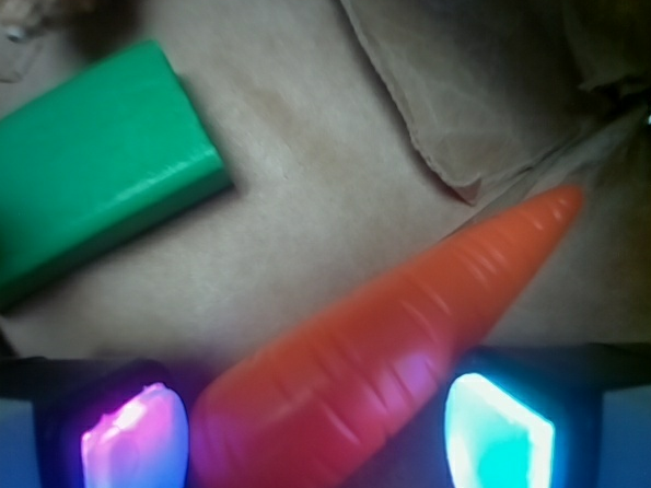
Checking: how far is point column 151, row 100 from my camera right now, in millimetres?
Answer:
about 64 mm
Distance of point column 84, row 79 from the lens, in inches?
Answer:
about 2.5 in
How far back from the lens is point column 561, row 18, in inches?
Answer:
about 3.6 in
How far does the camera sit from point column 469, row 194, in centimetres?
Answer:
about 8.8 cm
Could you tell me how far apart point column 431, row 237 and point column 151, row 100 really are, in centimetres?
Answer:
about 6.7 cm
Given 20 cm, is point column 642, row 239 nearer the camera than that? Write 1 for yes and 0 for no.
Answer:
1
